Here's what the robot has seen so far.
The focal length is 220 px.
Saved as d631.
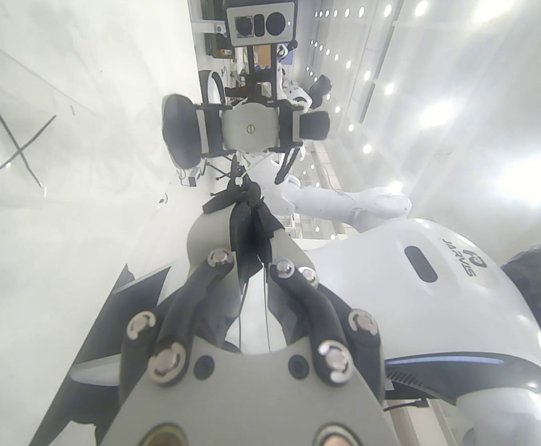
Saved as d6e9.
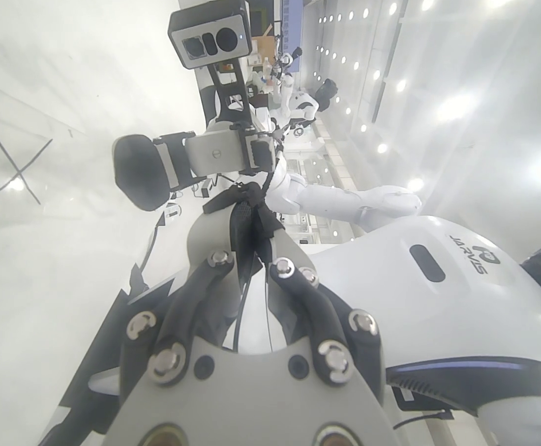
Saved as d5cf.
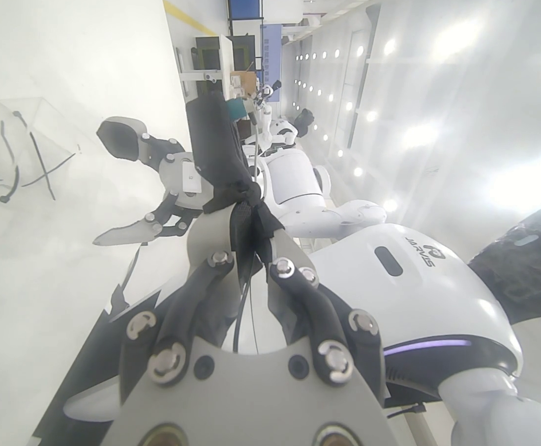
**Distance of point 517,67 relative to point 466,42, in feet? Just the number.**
2.8

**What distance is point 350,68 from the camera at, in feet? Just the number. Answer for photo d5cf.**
17.5

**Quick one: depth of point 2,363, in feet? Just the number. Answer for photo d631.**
0.6

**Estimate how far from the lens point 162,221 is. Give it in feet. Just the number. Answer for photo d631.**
6.2

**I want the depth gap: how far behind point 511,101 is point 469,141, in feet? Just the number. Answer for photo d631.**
1.6

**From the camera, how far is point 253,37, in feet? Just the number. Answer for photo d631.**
0.7

